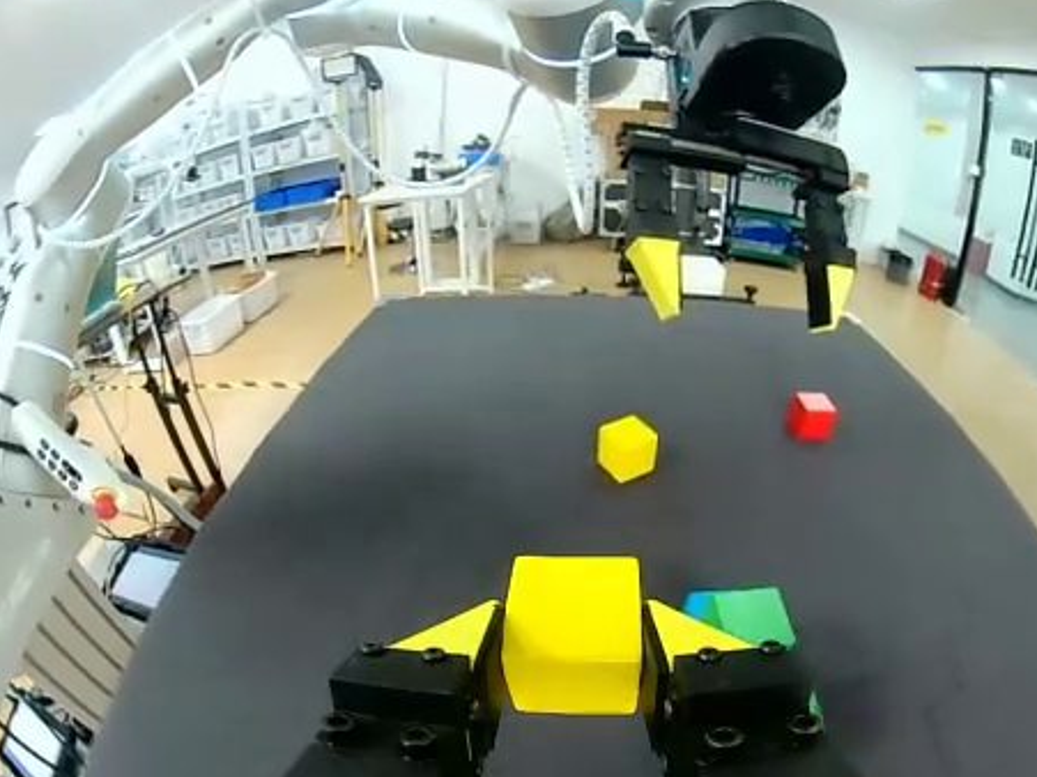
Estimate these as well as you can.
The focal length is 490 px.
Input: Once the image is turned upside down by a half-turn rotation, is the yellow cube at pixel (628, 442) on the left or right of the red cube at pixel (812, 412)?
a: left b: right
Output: b
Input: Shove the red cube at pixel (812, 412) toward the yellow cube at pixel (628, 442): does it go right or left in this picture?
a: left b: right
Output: a
